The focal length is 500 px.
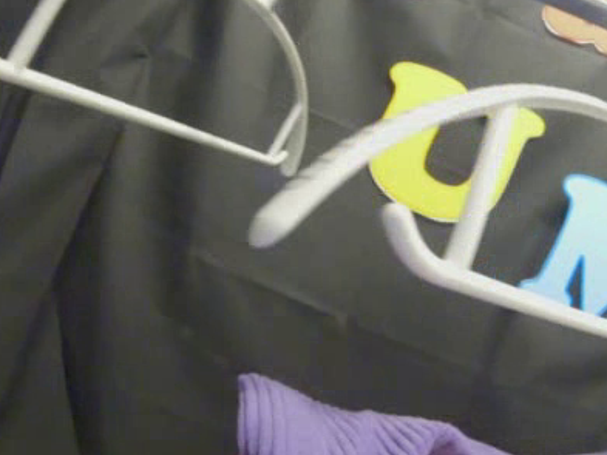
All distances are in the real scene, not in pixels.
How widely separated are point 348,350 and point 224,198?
0.404 metres

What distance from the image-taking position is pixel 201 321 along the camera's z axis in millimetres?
924

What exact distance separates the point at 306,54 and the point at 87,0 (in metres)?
0.469

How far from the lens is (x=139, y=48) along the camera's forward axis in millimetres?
922

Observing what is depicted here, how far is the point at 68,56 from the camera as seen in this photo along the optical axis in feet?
2.605

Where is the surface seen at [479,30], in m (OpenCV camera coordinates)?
(0.386, -0.480, 0.939)

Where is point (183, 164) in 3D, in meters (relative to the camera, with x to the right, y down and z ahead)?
(-0.239, -0.140, 0.947)

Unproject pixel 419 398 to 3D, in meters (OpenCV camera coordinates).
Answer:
(0.216, 0.369, 0.858)

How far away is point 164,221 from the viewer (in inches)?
37.18

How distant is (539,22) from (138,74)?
0.889 meters

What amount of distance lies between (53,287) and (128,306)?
0.615ft

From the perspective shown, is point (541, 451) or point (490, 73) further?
point (490, 73)

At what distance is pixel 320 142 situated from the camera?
964mm

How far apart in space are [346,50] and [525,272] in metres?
0.631

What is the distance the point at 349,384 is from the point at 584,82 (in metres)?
0.858

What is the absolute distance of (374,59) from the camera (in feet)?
3.184

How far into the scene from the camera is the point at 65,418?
97.0 cm

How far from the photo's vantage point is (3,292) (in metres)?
0.815

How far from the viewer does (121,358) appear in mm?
939

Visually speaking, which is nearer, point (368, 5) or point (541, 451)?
point (541, 451)

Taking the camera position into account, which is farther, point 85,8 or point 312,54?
point 312,54
